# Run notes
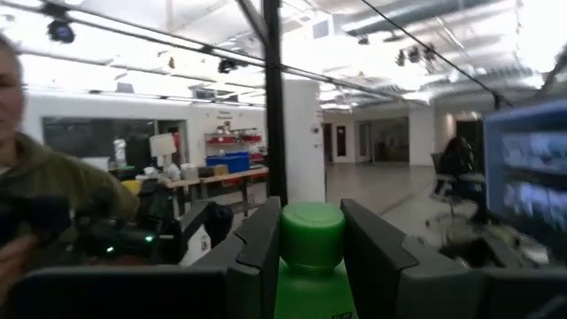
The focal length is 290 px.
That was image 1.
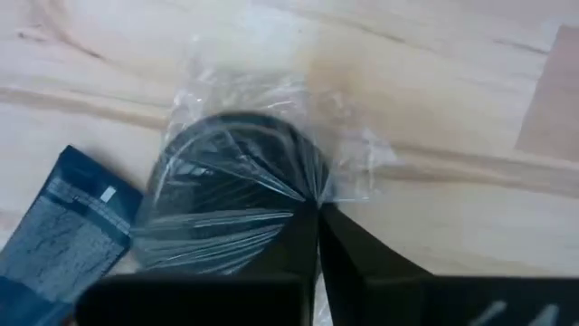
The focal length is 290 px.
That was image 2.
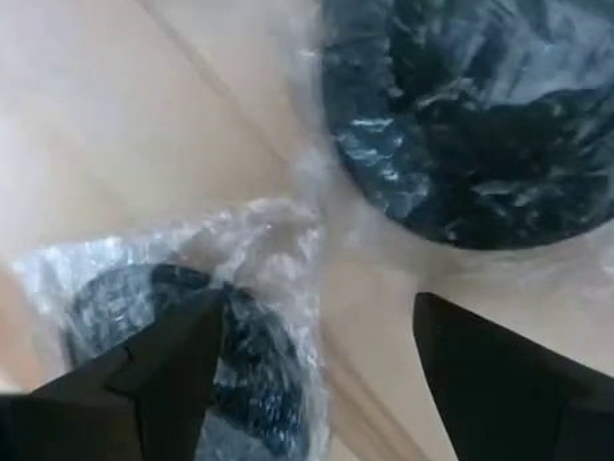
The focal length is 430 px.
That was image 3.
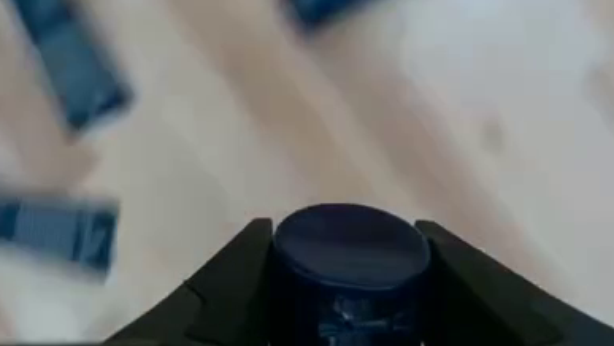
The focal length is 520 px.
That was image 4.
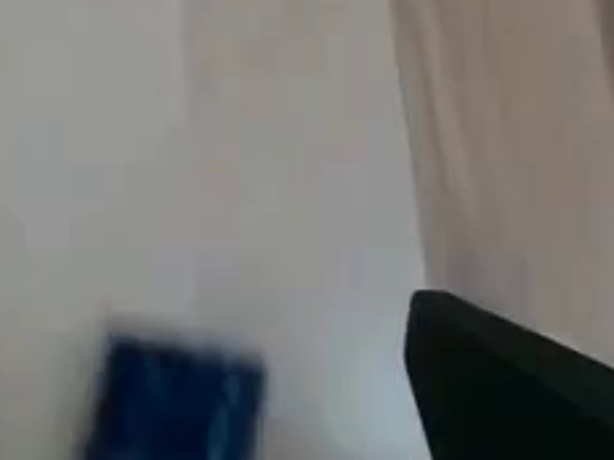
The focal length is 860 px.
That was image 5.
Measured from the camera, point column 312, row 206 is 0.6 ft away.
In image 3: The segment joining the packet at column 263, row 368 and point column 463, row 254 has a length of 0.2 ft.
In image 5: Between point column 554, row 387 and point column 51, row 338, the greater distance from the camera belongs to point column 51, row 338.
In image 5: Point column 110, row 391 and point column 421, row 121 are 0.3 ft apart.
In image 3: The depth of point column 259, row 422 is 0.4 ft.
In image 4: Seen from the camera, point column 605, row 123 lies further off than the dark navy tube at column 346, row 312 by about 0.6 ft.
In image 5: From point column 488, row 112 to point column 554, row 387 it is 0.4 ft.
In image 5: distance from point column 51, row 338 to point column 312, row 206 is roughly 0.2 ft
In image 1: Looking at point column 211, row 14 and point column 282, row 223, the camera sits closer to point column 282, row 223.
